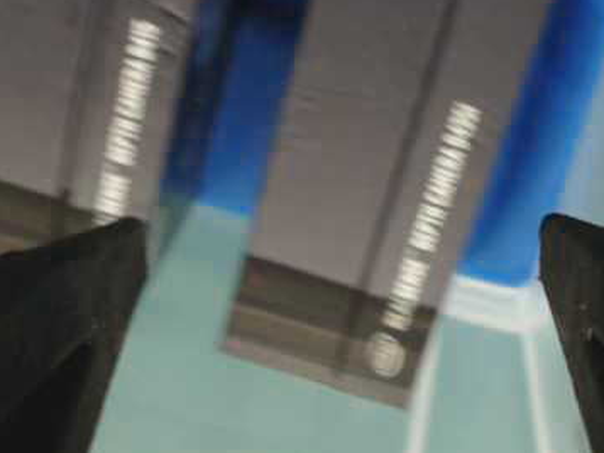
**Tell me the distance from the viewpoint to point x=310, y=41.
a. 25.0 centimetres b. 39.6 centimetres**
a.

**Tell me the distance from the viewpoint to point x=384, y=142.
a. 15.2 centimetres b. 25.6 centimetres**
b.

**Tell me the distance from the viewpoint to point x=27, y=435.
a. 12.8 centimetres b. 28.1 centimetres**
a.

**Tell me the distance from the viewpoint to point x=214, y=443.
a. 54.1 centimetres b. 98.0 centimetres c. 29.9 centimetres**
c.

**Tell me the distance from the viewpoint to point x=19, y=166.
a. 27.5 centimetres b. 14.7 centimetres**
a.

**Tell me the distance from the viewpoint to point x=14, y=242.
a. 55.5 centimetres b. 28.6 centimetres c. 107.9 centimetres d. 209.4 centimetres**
b.

